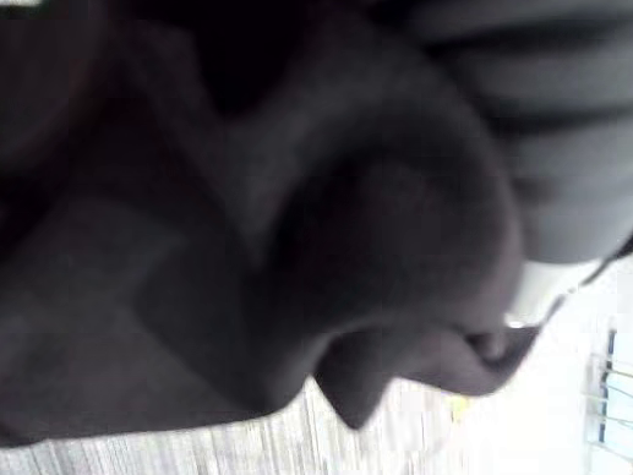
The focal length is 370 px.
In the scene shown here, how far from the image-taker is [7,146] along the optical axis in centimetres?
6.6

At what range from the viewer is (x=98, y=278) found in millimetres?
63

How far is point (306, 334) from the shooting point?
64 mm

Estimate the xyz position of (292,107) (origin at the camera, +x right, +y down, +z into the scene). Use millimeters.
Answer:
(-4, -21, 61)

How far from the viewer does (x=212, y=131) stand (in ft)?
0.209

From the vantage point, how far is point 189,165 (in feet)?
0.218

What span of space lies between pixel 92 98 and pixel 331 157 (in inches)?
1.78

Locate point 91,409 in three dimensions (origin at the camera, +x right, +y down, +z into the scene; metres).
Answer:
(-0.043, 0.033, 0.070)

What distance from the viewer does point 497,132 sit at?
60 mm

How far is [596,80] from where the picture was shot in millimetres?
53

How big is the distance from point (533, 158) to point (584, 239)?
0.063ft

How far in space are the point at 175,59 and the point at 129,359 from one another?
55 mm

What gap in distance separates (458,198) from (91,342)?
0.069 meters

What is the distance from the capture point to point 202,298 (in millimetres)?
67

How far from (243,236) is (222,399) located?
0.032 m

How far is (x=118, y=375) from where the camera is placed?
0.069 metres

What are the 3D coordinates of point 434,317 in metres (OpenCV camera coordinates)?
(0.021, 0.014, 0.064)

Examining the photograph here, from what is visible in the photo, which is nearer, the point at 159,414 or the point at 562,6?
the point at 562,6
